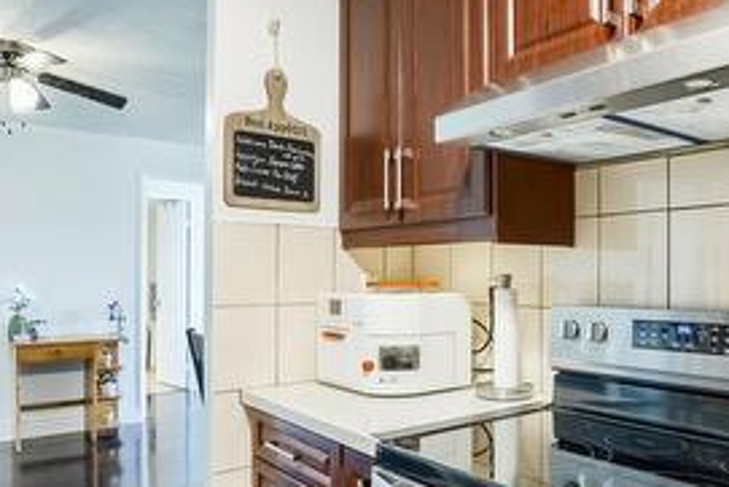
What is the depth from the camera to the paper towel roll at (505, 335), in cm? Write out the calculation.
Opposite edges: (504, 274), (507, 395)
Physical size across the line of sight: about 31.7 cm
Size in the image = sqrt((507 - 504)^2 + (395 - 274)^2) = 121 px
Focal length: about 630 px
Depth = focal length * physical size / size in the image = 630 * 31.7 / 121 = 165.0 cm
